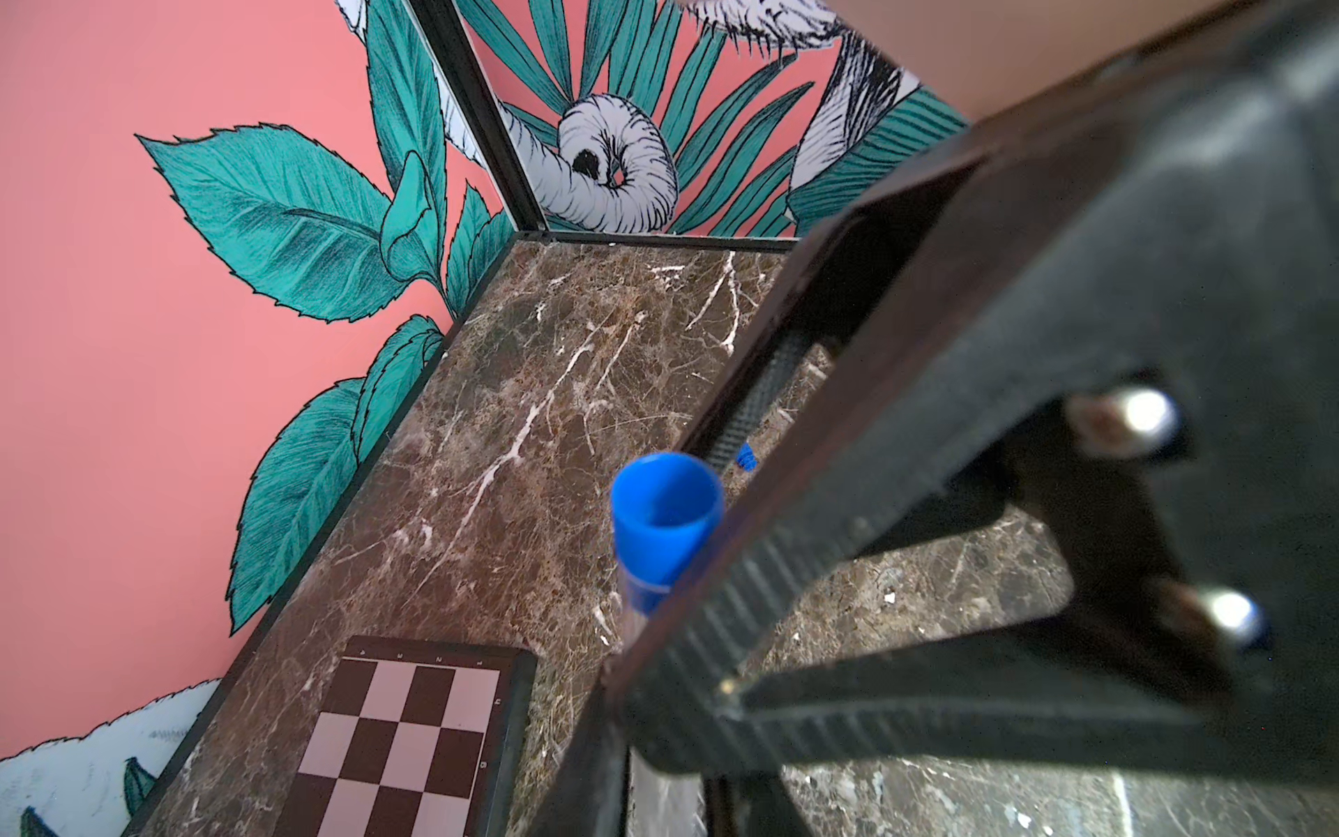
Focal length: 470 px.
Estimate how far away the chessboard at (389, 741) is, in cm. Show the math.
Physical size ≈ 14.6 cm
Endpoints: (311, 735), (520, 752)
Apparent size = √((520 − 311)² + (752 − 735)²) = 210 px
Depth = focal length × physical size / apparent size = 470 × 14.6 / 210 = 32.7 cm
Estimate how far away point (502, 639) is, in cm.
35.8
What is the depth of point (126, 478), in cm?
34.1
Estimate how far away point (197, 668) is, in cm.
39.2
